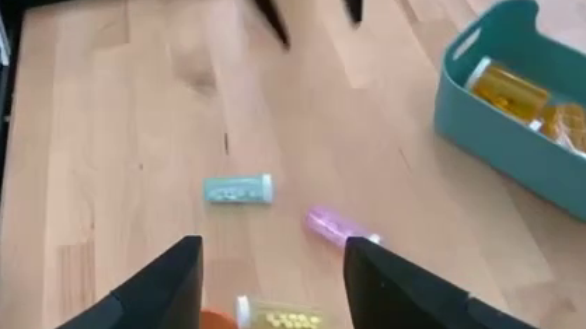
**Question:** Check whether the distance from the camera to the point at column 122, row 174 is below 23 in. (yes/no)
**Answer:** Yes.

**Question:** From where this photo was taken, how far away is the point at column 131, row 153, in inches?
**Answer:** I'd say 18 in.

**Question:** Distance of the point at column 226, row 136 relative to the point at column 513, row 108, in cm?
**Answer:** Around 27 cm, point to point.

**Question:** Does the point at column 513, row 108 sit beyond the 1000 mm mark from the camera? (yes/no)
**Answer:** No.

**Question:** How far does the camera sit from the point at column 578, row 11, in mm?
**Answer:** That's 568 mm.

